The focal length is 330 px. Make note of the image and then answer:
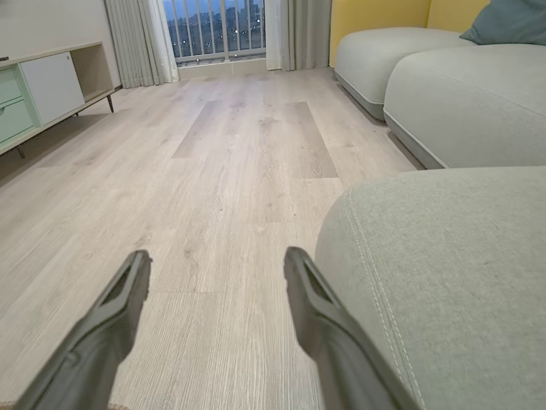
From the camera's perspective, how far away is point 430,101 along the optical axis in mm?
1161

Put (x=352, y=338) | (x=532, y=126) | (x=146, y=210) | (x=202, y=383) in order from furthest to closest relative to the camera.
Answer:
(x=146, y=210) → (x=532, y=126) → (x=202, y=383) → (x=352, y=338)

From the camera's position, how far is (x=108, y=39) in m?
3.040

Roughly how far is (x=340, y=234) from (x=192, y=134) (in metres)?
1.568

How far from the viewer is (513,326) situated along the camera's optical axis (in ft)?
0.813

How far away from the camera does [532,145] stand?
738 mm

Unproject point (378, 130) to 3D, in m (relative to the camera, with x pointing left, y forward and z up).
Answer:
(-0.489, 1.691, 0.347)

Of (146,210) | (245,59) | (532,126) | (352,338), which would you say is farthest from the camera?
(245,59)

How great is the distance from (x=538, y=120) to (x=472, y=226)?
54.1 cm

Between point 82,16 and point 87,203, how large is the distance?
2295mm

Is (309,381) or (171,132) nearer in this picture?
(309,381)

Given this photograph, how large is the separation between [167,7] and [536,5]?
306.7cm

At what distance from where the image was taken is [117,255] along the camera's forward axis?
91.1 cm

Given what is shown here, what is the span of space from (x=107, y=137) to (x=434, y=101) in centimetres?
167.6

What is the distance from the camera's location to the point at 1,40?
167.7cm

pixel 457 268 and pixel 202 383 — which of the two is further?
pixel 202 383

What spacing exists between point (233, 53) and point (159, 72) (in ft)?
2.645

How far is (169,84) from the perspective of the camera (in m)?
3.317

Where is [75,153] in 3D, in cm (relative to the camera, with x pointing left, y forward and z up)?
(107.8, 169.8, 28.0)

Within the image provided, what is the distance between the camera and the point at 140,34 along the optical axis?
10.254 feet

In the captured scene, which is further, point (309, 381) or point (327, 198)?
point (327, 198)

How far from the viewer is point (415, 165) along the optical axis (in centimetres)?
134.0

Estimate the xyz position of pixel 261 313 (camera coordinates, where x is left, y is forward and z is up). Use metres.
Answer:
(0.025, 0.730, -0.234)
